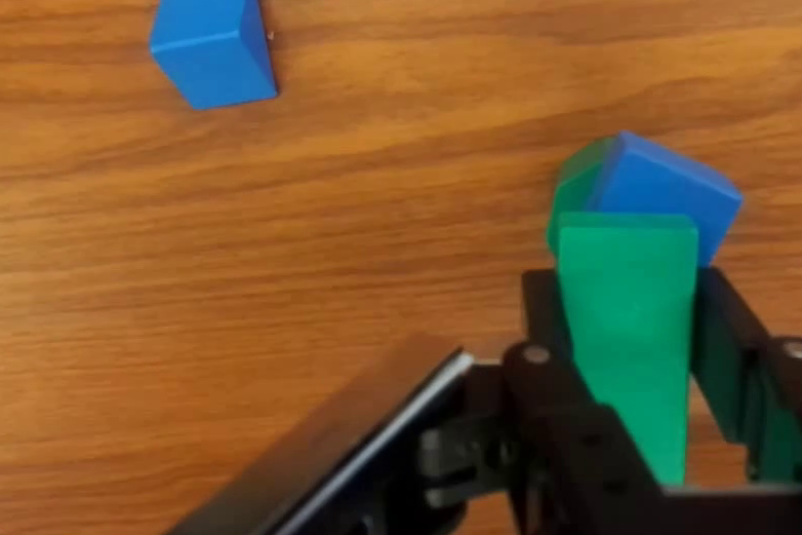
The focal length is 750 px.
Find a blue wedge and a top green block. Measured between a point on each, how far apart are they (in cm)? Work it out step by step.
Blue wedge: pixel (214, 40), depth ≈ 22.1 cm
Top green block: pixel (633, 328), depth ≈ 15.9 cm
Gap in the image plane ≈ 13.6 cm
Depth gap = 22.1 - 15.9 = 6.2 cm
Distance = sqrt(gap in the image plane^2 + depth gap^2) = sqrt(13.6^2 + 6.2^2) = 14.9 cm
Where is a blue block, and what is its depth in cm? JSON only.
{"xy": [666, 191], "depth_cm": 17.5}
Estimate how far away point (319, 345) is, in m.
0.263
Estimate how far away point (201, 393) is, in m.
0.273
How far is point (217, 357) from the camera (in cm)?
26.9
